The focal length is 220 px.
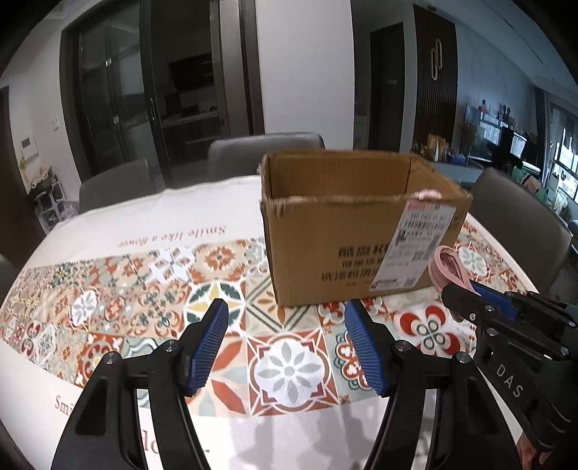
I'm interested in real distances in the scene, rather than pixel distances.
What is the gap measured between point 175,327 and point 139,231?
0.308 meters

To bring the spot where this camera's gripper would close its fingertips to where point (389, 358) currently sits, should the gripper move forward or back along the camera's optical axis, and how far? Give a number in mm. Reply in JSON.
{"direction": "back", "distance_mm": 60}

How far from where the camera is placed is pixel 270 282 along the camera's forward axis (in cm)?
31.0

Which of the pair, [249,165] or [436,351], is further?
[249,165]

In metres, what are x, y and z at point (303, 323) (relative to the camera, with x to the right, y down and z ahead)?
(0.020, 0.093, 0.255)

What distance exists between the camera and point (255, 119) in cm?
119.3

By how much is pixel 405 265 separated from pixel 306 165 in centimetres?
18.7

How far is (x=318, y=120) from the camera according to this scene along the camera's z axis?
1.231m

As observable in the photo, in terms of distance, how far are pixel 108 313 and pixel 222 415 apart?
250 millimetres

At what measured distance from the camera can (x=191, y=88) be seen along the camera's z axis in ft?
8.285

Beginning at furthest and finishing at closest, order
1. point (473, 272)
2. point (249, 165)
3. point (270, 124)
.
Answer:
1. point (270, 124)
2. point (249, 165)
3. point (473, 272)

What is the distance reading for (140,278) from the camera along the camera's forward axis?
0.321 metres

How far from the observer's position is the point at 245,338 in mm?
242

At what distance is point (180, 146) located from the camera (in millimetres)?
2814

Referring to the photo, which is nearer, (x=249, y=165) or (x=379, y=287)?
(x=379, y=287)

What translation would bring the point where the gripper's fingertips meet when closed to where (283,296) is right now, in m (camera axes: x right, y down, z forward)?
(-0.004, 0.024, 0.124)

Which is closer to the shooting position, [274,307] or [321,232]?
[321,232]

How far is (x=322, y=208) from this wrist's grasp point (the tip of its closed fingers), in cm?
8.7

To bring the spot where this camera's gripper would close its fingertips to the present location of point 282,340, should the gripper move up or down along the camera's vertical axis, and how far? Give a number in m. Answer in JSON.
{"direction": "down", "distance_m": 0.073}

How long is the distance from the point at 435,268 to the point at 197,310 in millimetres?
278

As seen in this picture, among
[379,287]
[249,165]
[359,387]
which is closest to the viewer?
[359,387]

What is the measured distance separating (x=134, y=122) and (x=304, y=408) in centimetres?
349.1

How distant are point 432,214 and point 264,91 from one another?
1.287 metres

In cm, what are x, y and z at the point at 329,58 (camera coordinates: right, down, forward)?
(25.6, -112.7, 96.2)

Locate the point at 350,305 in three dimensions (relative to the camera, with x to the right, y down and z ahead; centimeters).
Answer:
(3.4, 3.2, 11.2)

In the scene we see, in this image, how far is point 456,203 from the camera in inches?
7.14

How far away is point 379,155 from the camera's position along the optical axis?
289 mm
